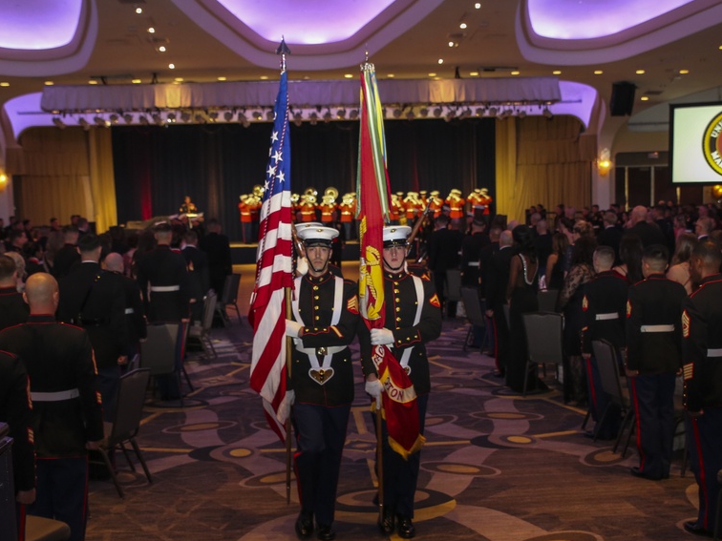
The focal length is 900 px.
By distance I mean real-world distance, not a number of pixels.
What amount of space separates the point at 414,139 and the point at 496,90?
34.1ft

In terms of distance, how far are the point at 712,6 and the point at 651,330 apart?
345 inches

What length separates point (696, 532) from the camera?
5.33 meters

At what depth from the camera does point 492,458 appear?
7018mm

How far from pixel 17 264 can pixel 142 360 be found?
5.23 feet

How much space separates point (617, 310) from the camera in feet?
24.3

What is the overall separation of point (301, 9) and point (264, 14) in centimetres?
69

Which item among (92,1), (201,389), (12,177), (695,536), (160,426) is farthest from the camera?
(12,177)

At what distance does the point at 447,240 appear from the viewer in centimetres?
1444

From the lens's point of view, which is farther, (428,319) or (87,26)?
(87,26)

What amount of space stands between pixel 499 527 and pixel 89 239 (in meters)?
3.88

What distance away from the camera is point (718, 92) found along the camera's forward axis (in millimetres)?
23237

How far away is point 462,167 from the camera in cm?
2821

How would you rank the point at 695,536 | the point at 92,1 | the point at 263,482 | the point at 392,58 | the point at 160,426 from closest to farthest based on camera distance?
1. the point at 695,536
2. the point at 263,482
3. the point at 160,426
4. the point at 92,1
5. the point at 392,58

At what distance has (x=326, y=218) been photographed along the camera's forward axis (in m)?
23.9

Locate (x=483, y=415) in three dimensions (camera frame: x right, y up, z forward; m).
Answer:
(1.14, -1.35, 8.43)

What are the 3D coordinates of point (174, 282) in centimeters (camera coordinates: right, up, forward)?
(-193, -13, 932)

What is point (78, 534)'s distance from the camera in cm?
460

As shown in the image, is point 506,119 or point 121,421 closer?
point 121,421

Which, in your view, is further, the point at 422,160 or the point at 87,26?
the point at 422,160

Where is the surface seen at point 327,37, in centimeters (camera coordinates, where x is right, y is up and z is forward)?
(-64, 438, 1696)

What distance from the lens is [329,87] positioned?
17.8 m

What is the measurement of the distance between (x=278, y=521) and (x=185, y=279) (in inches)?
163
